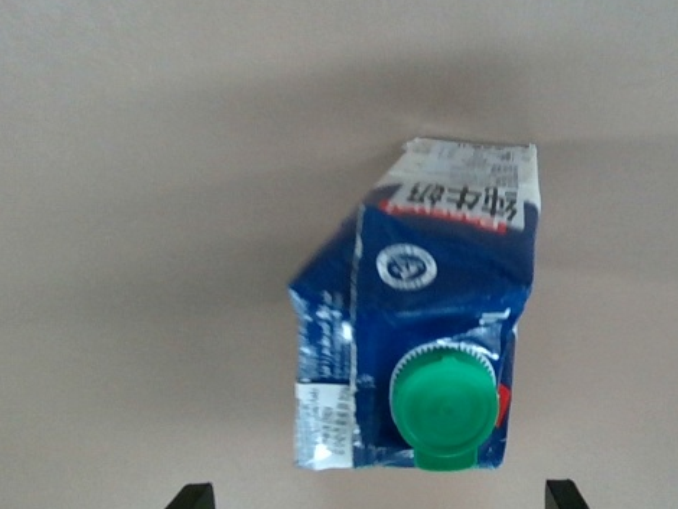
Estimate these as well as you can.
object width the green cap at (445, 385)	3 cm
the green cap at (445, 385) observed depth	16 cm
